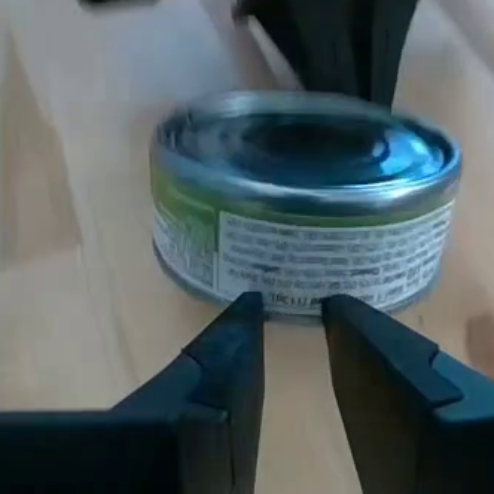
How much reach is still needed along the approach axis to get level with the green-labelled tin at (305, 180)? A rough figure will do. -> around 9 mm
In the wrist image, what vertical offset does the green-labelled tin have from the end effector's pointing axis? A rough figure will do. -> up 27 mm
